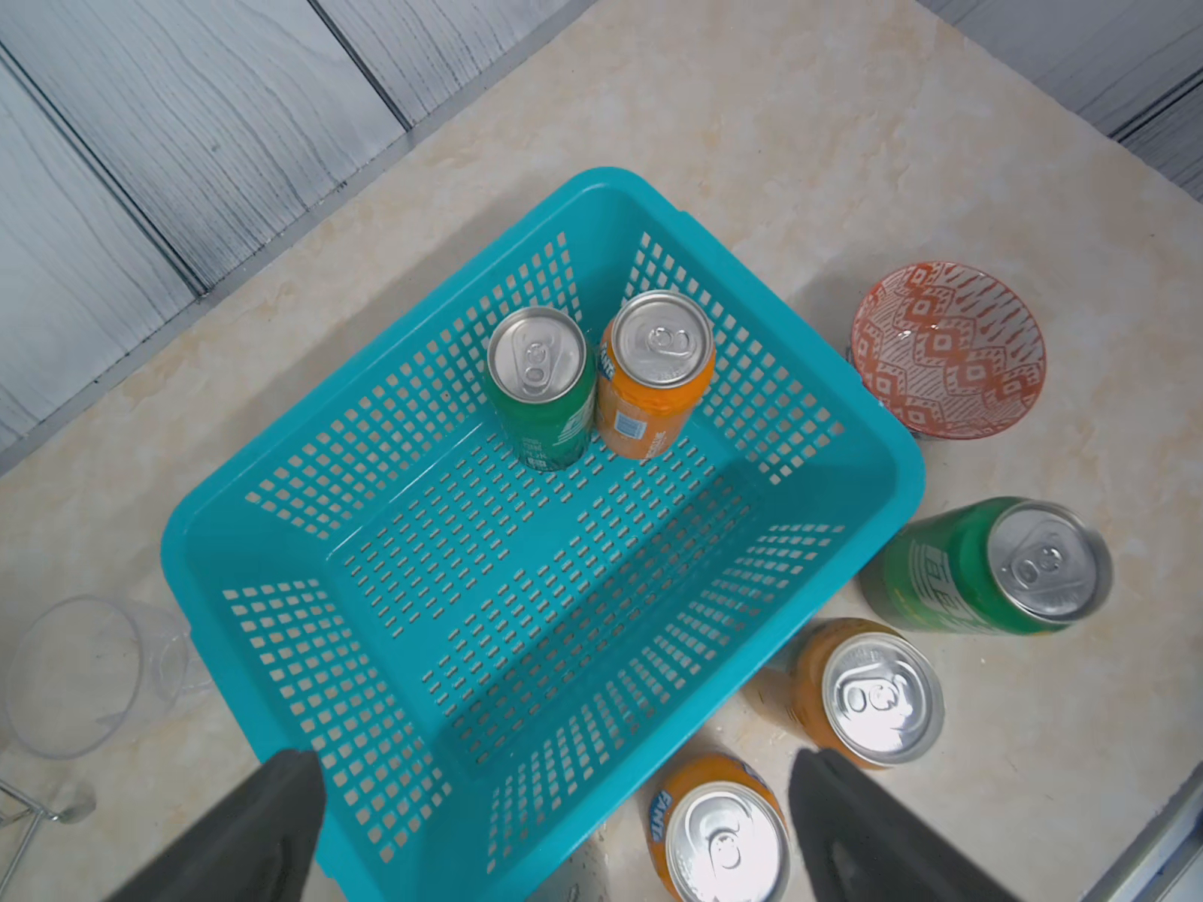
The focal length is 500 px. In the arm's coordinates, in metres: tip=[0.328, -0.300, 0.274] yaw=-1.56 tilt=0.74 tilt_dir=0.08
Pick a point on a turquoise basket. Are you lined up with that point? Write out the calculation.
Turquoise basket: pixel (465, 622)
Spot straight below the gripper: (563, 663)
Offset right in the picture ≈ -0.069 m
Offset up in the picture ≈ 0.026 m
Picture right, in the arm's axes = (cos(yaw), sin(yaw)) = (cos(-1.56), sin(-1.56)) = (0.011, -1.000)
Picture up, in the arm's axes = (-sin(yaw), cos(yaw)) = (1.000, 0.011)
Move = offset right · picture right + offset up · picture up = -0.069 · (0.011, -1.000) + 0.026 · (1.000, 0.011) = (0.025, 0.069) m
Goal = tip + move = (0.328, -0.300) + (0.025, 0.069) = (0.353, -0.231) m
Distance to move = √(0.025² + 0.069²) = 0.073 m
Lined up (within 0.02 m)? 0.073 ≥ 0.02, so no
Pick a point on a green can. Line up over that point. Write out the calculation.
Green can: pixel (1001, 565)
Spot straight below the gripper: (563, 663)
Offset right in the picture ≈ 0.208 m
Offset up in the picture ≈ 0.049 m
Picture right, in the arm's axes = (cos(yaw), sin(yaw)) = (cos(-1.56), sin(-1.56)) = (0.011, -1.000)
Picture up, in the arm's axes = (-sin(yaw), cos(yaw)) = (1.000, 0.011)
Move = offset right · picture right + offset up · picture up = 0.208 · (0.011, -1.000) + 0.049 · (1.000, 0.011) = (0.051, -0.207) m
Goal = tip + move = (0.328, -0.300) + (0.051, -0.207) = (0.379, -0.507) m
Distance to move = √(0.051² + (-0.207)²) = 0.213 m
Lined up to begin with (within 0.02 m)? 0.213 ≥ 0.02, so no
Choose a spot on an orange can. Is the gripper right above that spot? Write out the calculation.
Orange can: pixel (656, 349)
Spot straight below the gripper: (563, 663)
Offset right in the picture ≈ 0.052 m
Offset up in the picture ≈ 0.152 m
Picture right, in the arm's axes = (cos(yaw), sin(yaw)) = (cos(-1.56), sin(-1.56)) = (0.011, -1.000)
Picture up, in the arm's axes = (-sin(yaw), cos(yaw)) = (1.000, 0.011)
Move = offset right · picture right + offset up · picture up = 0.052 · (0.011, -1.000) + 0.152 · (1.000, 0.011) = (0.153, -0.050) m
Goal = tip + move = (0.328, -0.300) + (0.153, -0.050) = (0.481, -0.350) m
Distance to move = √(0.153² + (-0.050)²) = 0.161 m
Lined up (within 0.02 m)? 0.161 ≥ 0.02, so no
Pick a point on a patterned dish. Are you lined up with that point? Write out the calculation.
Patterned dish: pixel (946, 346)
Spot straight below the gripper: (563, 663)
Offset right in the picture ≈ 0.271 m
Offset up in the picture ≈ 0.200 m
Picture right, in the arm's axes = (cos(yaw), sin(yaw)) = (cos(-1.56), sin(-1.56)) = (0.011, -1.000)
Picture up, in the arm's axes = (-sin(yaw), cos(yaw)) = (1.000, 0.011)
Move = offset right · picture right + offset up · picture up = 0.271 · (0.011, -1.000) + 0.200 · (1.000, 0.011) = (0.203, -0.269) m
Goal = tip + move = (0.328, -0.300) + (0.203, -0.269) = (0.531, -0.569) m
Distance to move = √(0.203² + (-0.269)²) = 0.337 m
Lined up (within 0.02 m)? 0.337 ≥ 0.02, so no
